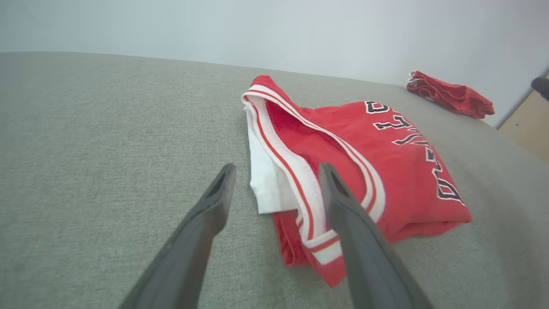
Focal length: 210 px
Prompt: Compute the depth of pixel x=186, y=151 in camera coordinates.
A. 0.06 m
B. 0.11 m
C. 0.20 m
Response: C. 0.20 m

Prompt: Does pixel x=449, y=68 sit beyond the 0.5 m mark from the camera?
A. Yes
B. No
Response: A. Yes

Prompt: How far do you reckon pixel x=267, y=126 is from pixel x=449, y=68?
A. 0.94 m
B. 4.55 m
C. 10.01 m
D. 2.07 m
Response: A. 0.94 m

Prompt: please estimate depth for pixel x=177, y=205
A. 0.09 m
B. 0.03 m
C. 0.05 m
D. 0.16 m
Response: D. 0.16 m

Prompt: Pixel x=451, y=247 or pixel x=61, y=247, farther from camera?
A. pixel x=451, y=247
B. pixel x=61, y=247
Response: A. pixel x=451, y=247

